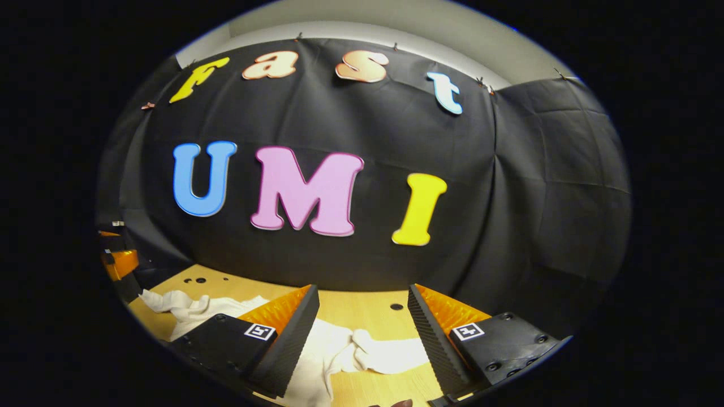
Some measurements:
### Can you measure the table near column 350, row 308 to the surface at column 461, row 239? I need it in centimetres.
About 60.3 cm.

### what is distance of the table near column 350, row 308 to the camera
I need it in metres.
It's 0.601 m away.

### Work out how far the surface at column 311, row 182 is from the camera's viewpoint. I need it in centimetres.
Depth: 57.9 cm.

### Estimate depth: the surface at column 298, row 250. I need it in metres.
Somewhere near 0.626 m.

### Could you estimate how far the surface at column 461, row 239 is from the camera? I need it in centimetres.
The depth is 76.1 cm.

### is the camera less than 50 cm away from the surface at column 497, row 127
No.

